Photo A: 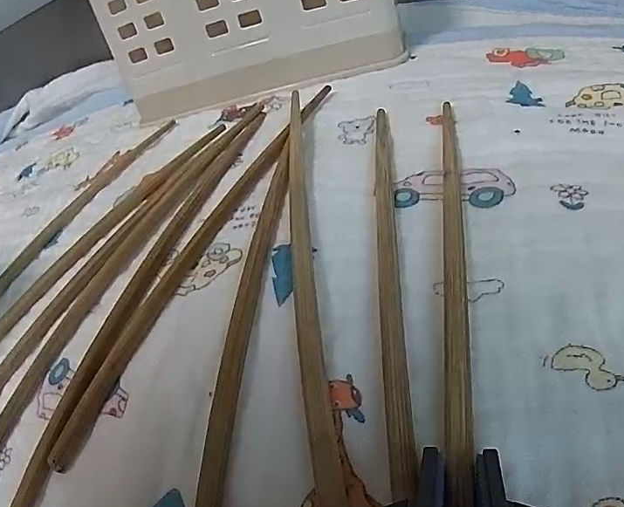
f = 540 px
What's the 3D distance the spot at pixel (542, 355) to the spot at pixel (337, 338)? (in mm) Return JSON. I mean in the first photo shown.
{"result_mm": 62}

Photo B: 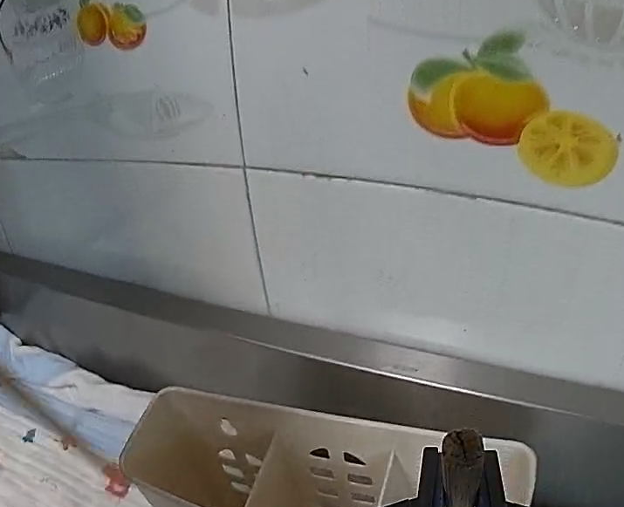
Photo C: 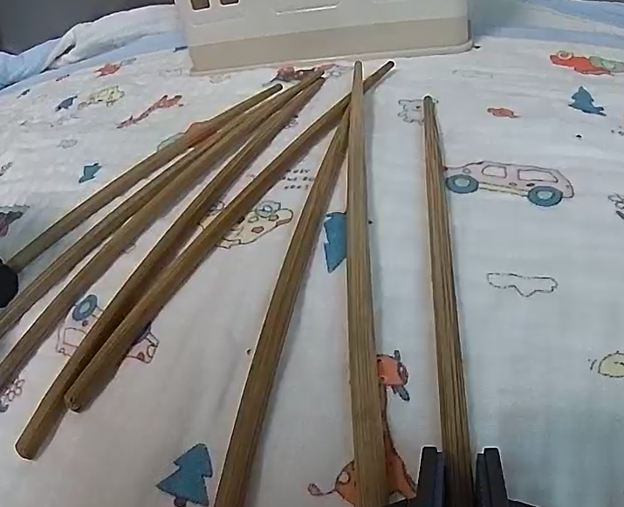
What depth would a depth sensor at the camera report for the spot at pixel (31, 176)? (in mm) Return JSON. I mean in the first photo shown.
{"result_mm": 387}

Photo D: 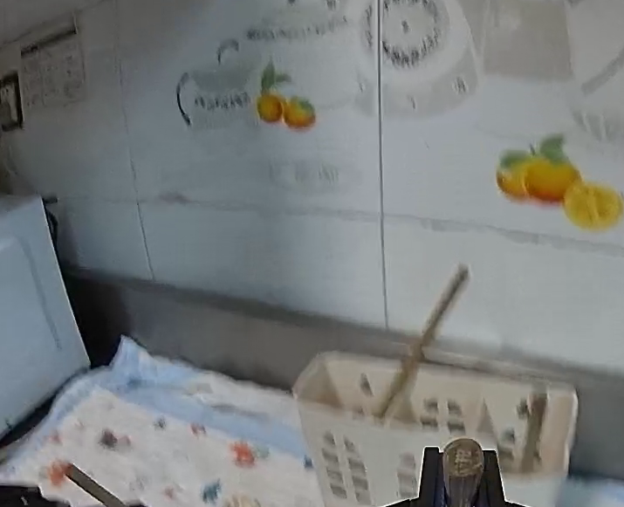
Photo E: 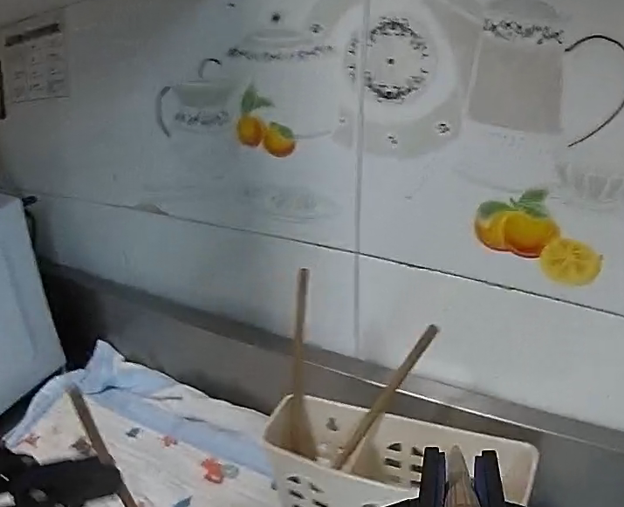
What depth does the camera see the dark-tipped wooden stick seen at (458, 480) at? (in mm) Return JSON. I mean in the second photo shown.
{"result_mm": 106}

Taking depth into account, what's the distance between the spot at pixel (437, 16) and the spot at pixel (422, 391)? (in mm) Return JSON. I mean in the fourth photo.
{"result_mm": 286}

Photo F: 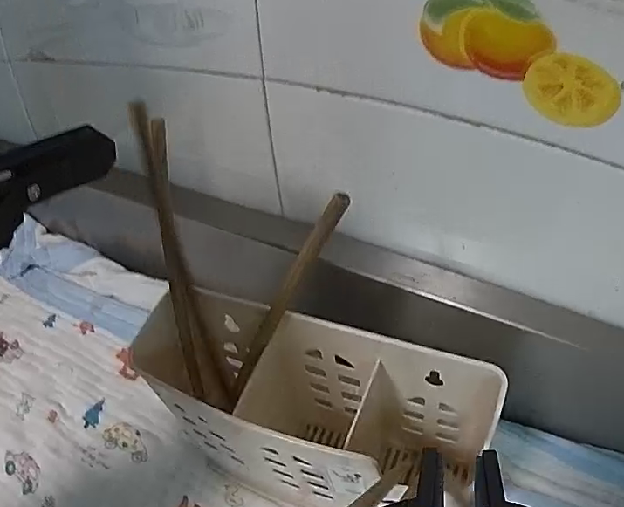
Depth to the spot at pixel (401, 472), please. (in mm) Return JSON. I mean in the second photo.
{"result_mm": 251}

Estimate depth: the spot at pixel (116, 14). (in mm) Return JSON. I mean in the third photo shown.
{"result_mm": 466}

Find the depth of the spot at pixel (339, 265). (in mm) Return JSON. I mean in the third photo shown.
{"result_mm": 181}

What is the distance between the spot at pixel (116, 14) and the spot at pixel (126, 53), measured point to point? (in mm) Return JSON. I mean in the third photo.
{"result_mm": 54}

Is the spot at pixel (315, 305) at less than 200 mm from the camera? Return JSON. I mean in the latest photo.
{"result": false}

